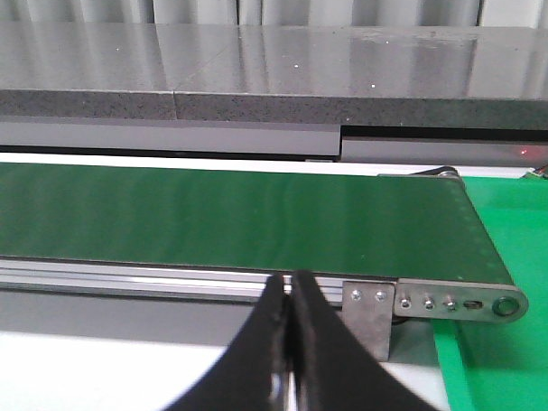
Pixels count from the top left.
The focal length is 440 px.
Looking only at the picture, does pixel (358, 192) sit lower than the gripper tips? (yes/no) No.
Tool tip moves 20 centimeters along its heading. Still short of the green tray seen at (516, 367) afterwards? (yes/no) No
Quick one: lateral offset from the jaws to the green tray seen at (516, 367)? Best guess: 15.3 centimeters right.
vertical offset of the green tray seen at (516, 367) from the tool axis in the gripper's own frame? 14.9 centimeters down in the wrist view.
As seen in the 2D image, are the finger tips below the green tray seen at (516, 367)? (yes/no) No.
